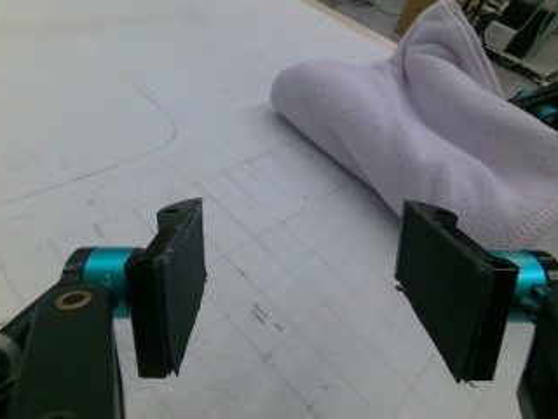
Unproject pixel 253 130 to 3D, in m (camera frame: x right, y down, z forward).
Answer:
(-0.018, -0.055, 0.260)

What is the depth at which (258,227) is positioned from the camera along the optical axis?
19.8cm

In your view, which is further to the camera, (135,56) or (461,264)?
(135,56)

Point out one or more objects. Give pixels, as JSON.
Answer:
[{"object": "towel", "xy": [435, 131]}]

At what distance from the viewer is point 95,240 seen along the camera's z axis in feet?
0.542

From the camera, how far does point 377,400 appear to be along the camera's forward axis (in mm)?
150

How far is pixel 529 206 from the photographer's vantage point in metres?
0.201

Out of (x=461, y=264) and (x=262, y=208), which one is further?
(x=262, y=208)

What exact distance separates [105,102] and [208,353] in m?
0.177

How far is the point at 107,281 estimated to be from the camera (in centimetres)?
7.4

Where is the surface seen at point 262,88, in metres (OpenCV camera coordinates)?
(-0.014, -0.098, 0.307)

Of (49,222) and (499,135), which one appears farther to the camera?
(499,135)

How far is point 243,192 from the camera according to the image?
8.39 inches

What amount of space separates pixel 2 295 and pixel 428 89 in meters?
0.270

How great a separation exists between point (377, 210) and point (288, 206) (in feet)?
0.192

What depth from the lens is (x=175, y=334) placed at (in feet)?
0.248

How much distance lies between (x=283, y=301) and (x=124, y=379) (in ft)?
0.234

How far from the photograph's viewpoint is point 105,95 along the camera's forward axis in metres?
0.244
